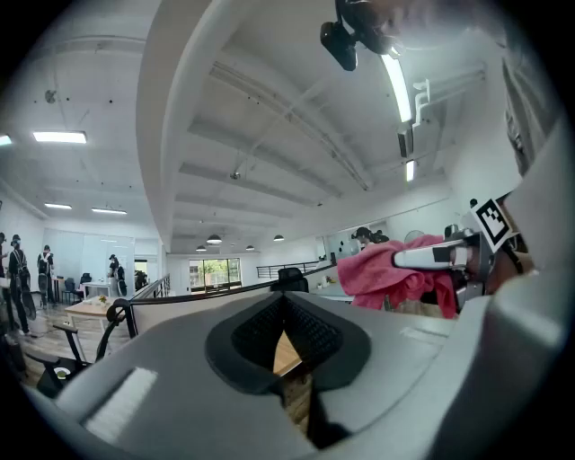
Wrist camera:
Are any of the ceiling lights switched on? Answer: Yes, several are lit.
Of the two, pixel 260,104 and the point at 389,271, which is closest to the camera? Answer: The point at 389,271
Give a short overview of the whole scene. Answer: A wide fisheye view shows a bright indoor space with a white beamed ceiling, lights and windows in the background. Dark gripper jaws and a pale grey body fill the foreground, with bright pink fabric beside a white device on the right. Dark upright figures or machines stand along the left side.
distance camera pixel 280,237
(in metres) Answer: 6.46 m
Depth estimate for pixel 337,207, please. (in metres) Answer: 5.90 m
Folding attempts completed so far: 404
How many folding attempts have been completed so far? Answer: 404 attempts
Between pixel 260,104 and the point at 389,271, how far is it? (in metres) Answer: 2.37 m
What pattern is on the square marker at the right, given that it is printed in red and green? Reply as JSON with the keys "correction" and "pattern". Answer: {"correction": "The marker is black and white, not red and green.", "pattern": "a blocky, tag-like pattern"}
